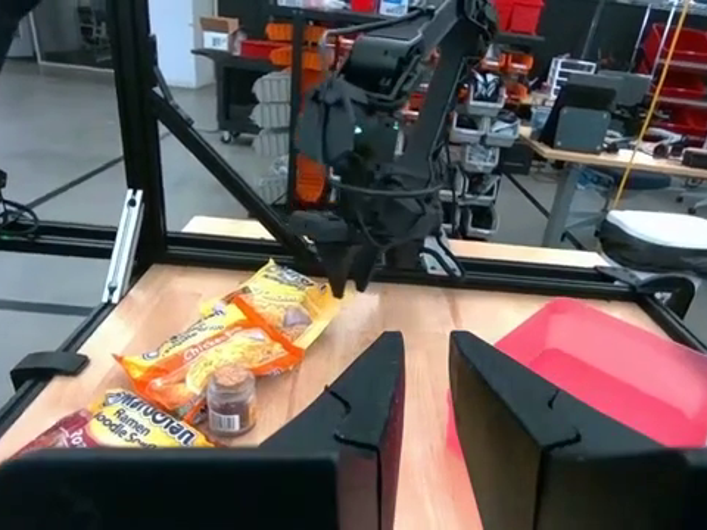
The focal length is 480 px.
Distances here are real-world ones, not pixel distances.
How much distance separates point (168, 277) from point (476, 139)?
176.3cm

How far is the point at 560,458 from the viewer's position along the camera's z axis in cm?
5.4

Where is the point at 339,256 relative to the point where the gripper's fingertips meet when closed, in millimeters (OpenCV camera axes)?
(-31, -27, 409)

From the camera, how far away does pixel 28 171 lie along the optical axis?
3.140m

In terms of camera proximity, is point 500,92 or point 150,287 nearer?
point 150,287

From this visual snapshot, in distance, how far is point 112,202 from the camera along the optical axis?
2883 mm

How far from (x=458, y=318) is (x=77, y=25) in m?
6.178

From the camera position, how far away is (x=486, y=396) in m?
0.076

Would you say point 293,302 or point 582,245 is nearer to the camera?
point 293,302

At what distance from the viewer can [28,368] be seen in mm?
463

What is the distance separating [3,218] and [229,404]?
52.0 cm

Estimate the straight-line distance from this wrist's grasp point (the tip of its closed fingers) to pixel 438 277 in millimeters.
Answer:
597

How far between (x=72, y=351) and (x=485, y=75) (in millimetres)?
1991

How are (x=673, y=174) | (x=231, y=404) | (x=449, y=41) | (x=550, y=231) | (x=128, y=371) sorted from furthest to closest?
(x=550, y=231)
(x=673, y=174)
(x=449, y=41)
(x=128, y=371)
(x=231, y=404)

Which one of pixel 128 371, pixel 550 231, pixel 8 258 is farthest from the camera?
pixel 550 231

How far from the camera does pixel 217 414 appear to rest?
404mm

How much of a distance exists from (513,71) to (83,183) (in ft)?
8.794

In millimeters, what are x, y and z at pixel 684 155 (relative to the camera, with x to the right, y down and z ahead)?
(1544, -513, 2126)

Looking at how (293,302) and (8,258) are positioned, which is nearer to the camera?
(293,302)

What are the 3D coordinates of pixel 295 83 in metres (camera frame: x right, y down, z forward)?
(-0.287, -0.906, 2.385)

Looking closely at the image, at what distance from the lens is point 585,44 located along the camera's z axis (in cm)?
359.9

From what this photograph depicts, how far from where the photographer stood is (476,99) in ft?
6.797

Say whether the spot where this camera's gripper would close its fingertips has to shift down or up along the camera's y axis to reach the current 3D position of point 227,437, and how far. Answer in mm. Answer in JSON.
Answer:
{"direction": "down", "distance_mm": 130}

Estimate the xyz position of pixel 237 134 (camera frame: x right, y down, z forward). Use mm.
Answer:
(-894, -1012, 3744)

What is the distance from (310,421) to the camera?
64 mm

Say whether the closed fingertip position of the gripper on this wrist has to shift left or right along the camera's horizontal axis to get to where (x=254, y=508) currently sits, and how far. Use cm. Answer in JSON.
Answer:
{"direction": "left", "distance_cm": 2.4}

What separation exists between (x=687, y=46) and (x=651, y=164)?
233.6 cm
